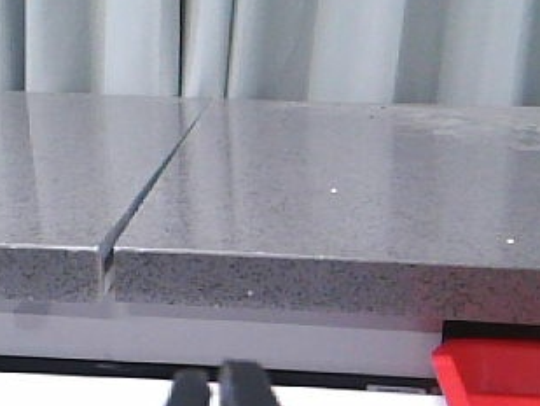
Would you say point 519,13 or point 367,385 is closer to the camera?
point 367,385

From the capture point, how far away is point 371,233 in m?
0.60

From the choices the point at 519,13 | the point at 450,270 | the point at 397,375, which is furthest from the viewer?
the point at 519,13

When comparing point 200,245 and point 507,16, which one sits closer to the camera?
point 200,245

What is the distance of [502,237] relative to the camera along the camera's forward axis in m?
0.60

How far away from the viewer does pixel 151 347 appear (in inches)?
23.21

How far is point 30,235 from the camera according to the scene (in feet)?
1.87

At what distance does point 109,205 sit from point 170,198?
0.05 meters

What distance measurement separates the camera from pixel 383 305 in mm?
556

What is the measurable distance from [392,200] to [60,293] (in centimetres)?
27.4

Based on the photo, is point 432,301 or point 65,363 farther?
point 65,363

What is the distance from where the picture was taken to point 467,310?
21.79 inches

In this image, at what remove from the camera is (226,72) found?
1139mm

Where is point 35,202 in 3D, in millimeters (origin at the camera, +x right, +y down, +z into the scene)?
(-179, -1, 649)

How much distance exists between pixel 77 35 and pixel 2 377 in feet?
2.21

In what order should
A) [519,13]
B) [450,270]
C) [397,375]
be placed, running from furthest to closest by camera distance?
[519,13]
[397,375]
[450,270]

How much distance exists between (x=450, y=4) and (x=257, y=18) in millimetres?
256

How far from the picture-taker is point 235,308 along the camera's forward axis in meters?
0.57

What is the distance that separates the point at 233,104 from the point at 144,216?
0.50 metres

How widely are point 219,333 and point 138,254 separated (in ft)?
0.27

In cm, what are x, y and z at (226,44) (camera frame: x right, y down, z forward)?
(-5.8, -20.9, 113.2)

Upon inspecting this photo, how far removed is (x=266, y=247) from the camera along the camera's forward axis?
1.852ft

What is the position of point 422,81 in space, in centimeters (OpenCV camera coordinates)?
(20.3, -16.3, 117.1)
